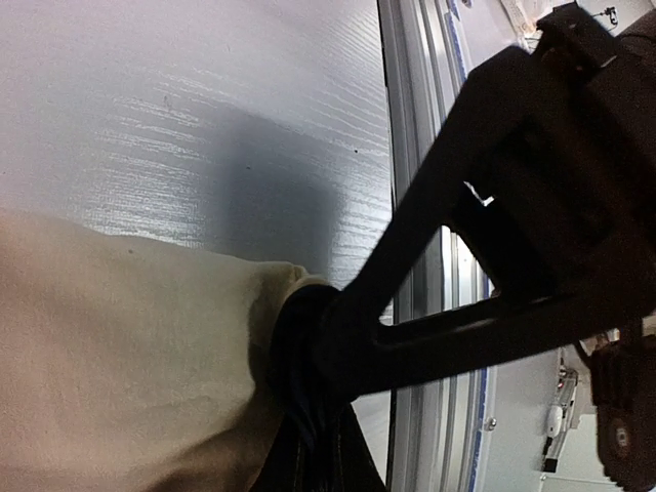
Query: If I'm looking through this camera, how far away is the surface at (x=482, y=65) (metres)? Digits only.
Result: 0.062
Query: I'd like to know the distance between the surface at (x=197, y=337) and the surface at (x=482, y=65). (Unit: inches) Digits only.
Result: 3.6
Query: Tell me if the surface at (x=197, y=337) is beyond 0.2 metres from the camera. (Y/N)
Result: N
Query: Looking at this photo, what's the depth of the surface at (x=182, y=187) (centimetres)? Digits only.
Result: 9.2
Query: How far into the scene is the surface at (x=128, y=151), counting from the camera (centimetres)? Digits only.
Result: 8.1
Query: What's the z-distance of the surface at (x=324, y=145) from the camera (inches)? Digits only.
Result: 5.3
